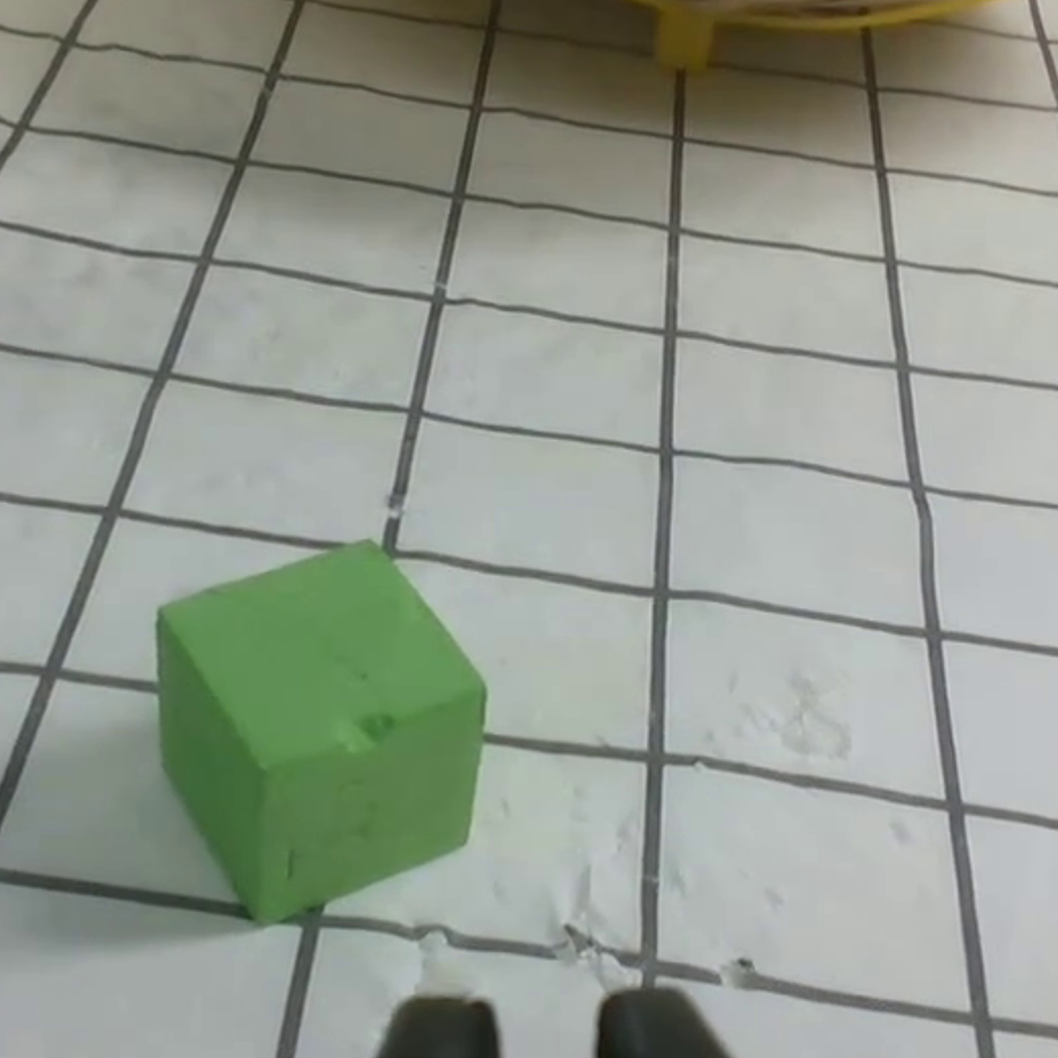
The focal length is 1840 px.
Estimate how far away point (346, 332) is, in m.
0.36
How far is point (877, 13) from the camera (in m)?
0.42
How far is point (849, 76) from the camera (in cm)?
45.5
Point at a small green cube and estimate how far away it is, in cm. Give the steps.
Pixel: (316, 674)
Edge pixels: (262, 574), (385, 876)
Span in the image = √((385 - 262)² + (876 - 574)²) = 326 px
Real span ≈ 4.6 cm
Depth = focal length × real span / span in the image = 1840 × 4.6 / 326 = 26.0 cm
